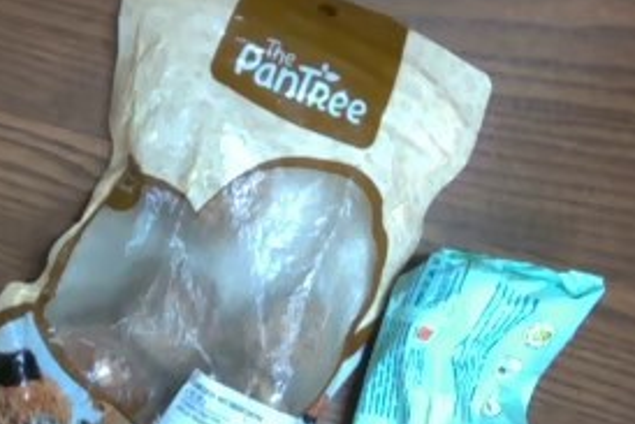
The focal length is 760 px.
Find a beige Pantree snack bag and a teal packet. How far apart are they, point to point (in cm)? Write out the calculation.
Beige Pantree snack bag: at (168, 355), depth: about 27.6 cm
Teal packet: at (487, 316), depth: about 28.6 cm
Offset across the image: about 12.2 cm
Depth offset = 28.6 - 27.6 = 1.0 cm
Distance = sqrt(offset across the image^2 + depth offset^2) = sqrt(12.2^2 + 1.0^2) = 12.2 cm
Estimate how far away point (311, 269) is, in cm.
28.9
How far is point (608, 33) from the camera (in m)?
0.328
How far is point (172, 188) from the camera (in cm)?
27.3
